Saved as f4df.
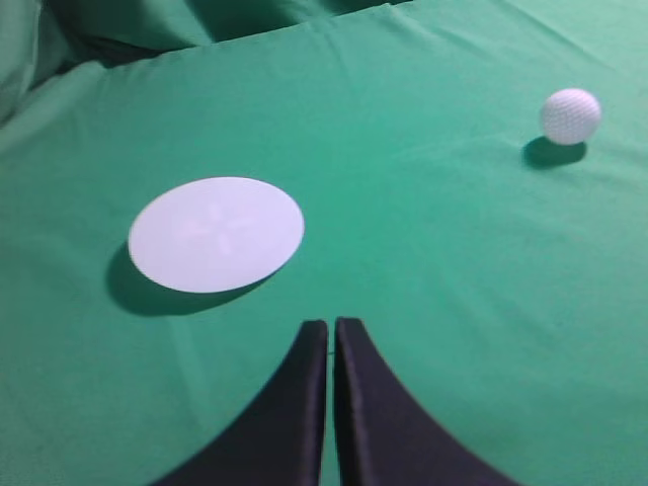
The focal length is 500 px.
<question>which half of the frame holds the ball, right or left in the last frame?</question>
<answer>right</answer>
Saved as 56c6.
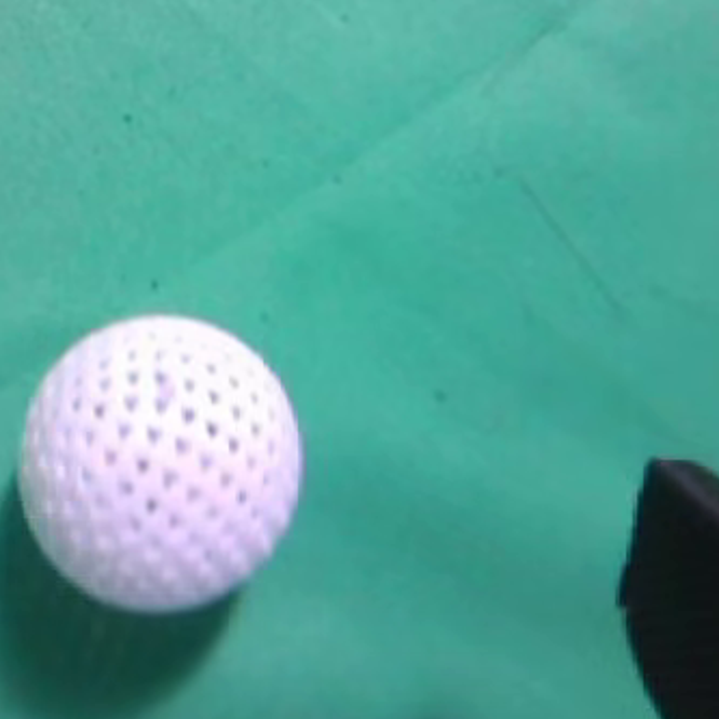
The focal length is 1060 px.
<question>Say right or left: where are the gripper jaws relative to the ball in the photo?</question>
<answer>right</answer>
